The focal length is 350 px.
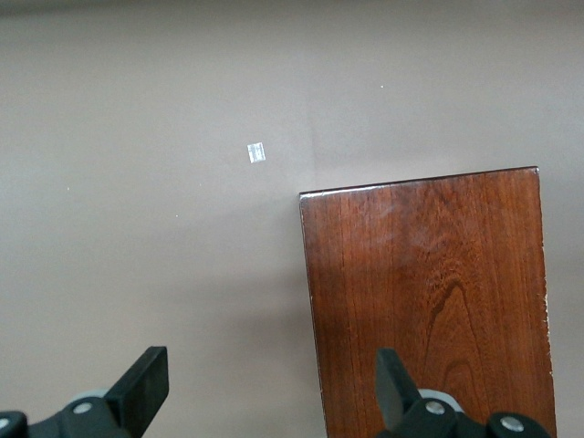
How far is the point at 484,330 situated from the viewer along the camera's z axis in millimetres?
385

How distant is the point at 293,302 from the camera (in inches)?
23.29

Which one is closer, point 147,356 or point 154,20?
point 147,356

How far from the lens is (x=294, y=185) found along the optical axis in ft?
1.903

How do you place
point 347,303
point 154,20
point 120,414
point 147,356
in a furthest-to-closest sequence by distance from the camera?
point 154,20 > point 347,303 > point 147,356 > point 120,414

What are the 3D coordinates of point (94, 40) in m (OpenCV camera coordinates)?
(-0.321, -0.292, 0.562)

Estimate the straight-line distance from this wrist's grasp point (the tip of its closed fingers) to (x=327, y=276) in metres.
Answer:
0.219

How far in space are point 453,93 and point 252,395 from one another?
60.7cm

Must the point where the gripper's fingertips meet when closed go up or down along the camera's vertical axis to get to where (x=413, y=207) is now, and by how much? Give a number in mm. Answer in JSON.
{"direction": "up", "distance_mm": 79}

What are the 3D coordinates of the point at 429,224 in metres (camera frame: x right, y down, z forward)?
(0.143, 0.001, 0.376)

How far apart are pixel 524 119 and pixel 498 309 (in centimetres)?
36.4

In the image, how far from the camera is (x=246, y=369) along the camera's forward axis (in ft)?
1.961

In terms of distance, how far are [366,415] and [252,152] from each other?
405 millimetres

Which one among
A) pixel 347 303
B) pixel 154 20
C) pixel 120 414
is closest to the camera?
pixel 120 414

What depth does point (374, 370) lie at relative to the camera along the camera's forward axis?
1.265 ft

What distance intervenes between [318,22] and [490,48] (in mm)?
284

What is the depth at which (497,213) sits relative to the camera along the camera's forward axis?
376mm

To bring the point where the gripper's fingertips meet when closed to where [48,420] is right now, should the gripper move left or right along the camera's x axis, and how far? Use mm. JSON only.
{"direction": "left", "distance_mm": 65}

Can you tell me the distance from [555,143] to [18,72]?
0.882m

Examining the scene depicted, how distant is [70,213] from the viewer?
0.579m

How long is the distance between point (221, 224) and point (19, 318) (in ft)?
1.236

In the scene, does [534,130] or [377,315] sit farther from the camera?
[534,130]

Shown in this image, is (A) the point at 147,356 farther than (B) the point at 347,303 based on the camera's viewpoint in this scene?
No

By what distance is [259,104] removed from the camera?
571 mm

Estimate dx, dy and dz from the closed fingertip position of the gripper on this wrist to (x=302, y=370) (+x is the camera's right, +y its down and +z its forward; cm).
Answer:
(2.3, 18.9, 43.5)

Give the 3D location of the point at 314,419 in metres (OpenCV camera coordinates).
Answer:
(0.034, 0.338, 0.605)

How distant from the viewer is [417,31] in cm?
56.7
